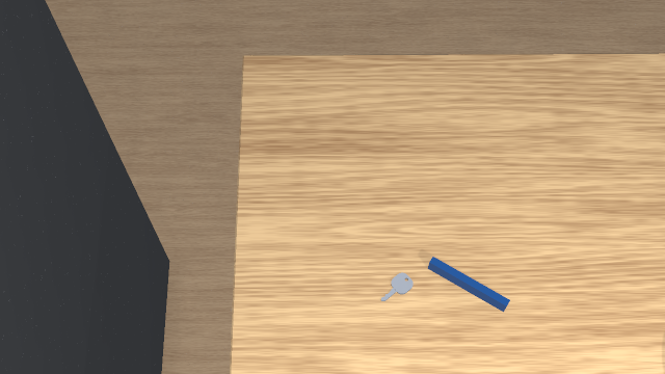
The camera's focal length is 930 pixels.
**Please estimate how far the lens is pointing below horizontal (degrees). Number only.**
66

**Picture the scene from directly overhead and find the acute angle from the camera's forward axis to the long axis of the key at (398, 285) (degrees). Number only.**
50

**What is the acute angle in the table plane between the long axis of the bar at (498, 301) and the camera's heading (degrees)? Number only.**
58

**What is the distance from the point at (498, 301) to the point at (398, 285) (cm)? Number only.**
11.8

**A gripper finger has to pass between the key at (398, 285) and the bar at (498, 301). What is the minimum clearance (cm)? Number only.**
2.5

